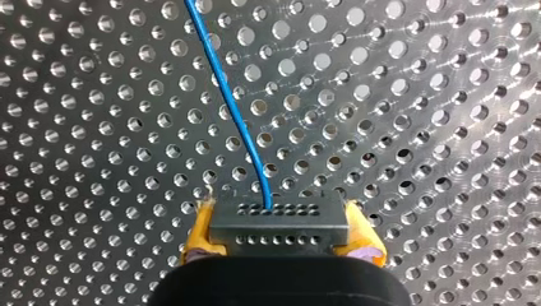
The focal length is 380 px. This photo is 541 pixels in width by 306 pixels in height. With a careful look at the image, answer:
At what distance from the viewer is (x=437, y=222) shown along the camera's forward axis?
23.5cm

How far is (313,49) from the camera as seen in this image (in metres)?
0.211

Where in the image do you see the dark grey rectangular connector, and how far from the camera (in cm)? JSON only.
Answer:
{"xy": [281, 216], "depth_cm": 11.6}

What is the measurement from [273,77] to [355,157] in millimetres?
67

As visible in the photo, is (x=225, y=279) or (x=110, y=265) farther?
(x=110, y=265)

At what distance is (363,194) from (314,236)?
0.130 meters

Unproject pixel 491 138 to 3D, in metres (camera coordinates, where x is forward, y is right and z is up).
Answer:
(0.214, 0.122, 0.014)

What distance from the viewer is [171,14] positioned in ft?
0.709

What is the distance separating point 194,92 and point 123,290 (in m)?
0.163

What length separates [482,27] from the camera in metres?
0.197

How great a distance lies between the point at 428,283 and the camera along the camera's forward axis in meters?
0.253

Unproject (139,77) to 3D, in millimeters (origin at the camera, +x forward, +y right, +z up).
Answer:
(233, -80, 52)

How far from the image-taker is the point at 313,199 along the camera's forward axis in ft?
0.410

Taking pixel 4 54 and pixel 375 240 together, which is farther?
pixel 4 54

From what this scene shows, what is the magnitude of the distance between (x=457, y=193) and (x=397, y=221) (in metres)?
0.038

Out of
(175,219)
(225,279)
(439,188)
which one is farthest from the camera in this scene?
(175,219)

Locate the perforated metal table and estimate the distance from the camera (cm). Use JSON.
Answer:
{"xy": [415, 128], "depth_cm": 21.8}

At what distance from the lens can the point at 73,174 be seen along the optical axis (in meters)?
0.260

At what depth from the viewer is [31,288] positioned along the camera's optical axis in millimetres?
302
